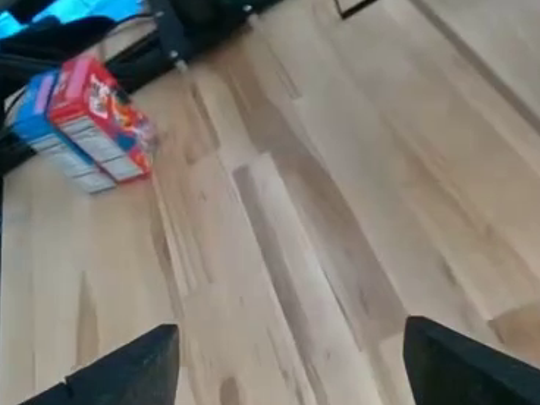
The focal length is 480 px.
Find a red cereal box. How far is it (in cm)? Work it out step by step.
Pixel: (93, 113)
Endpoints: (59, 76), (150, 167)
Size in pixels = sqrt((150 - 59)^2 + (167 - 76)^2) = 129 px
Actual size: about 13.1 cm
Distance from the camera = focal length * actual size / size in pixels = 480 * 13.1 / 129 = 48.7 cm
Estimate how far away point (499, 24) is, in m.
0.25
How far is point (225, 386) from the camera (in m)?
0.39
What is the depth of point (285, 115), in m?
0.50
